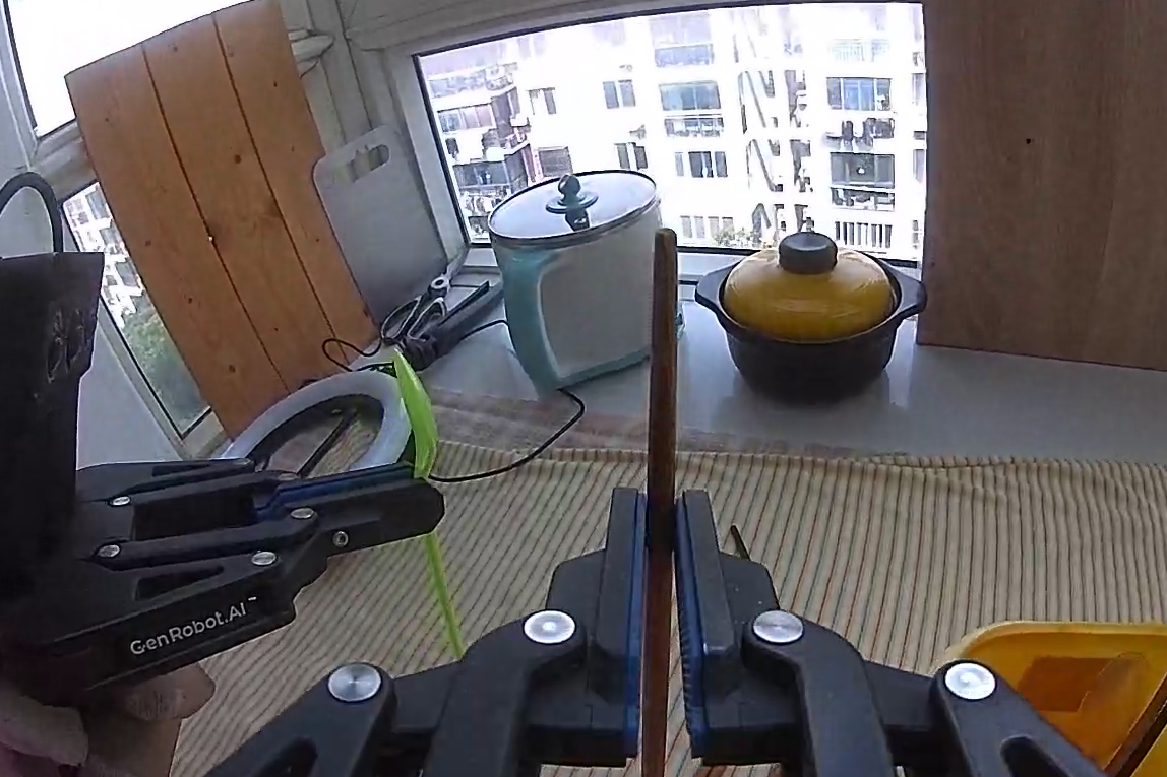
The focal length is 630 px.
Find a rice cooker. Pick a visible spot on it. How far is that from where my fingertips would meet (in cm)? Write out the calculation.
Where the fingertips would meet: at (651, 511), depth ≈ 12.9 cm
Rice cooker: at (571, 242), depth ≈ 51.9 cm
Forward = object depth - fingertip depth = 51.9 - 12.9 = 39.0 cm
Right of the fingertips ≈ -6.4 cm
Down from the fingertips ≈ -11.8 cm
Straight-line distance = √(forward² + right² + down²) = √(39.0² + (-6.4)² + (-11.8)²) = 41.2 cm
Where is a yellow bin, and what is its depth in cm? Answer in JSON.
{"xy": [1086, 676], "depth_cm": 18.4}
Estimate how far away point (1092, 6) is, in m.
0.342
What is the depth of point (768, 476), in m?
0.454
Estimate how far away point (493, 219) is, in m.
0.580
